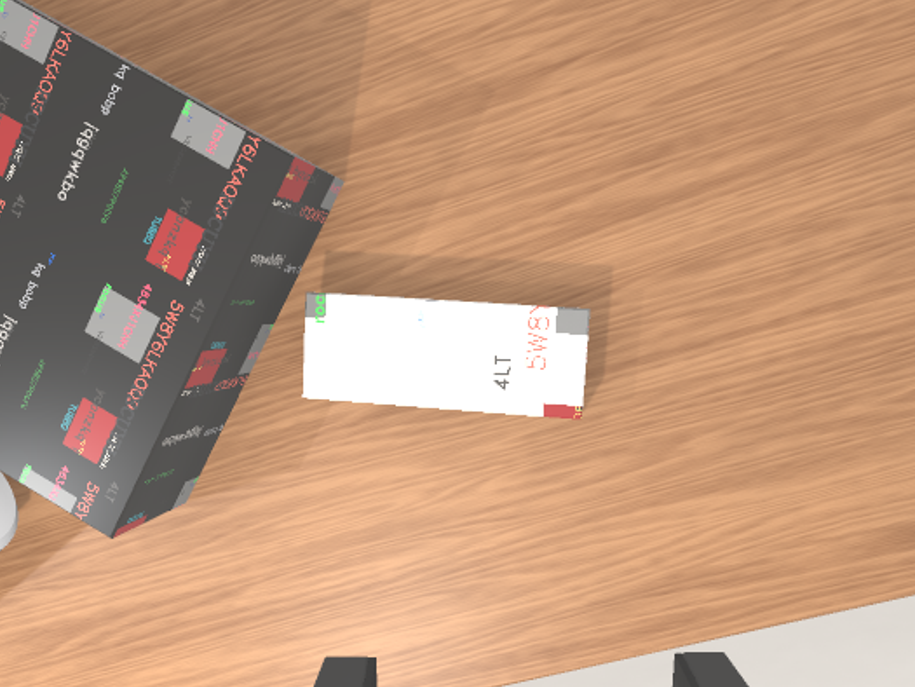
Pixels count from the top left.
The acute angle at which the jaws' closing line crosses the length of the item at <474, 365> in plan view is 3 deg.
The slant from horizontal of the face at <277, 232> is 90 deg.
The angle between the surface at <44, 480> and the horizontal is 0 deg.
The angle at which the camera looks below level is 80 deg.
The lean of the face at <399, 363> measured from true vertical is 90 deg.
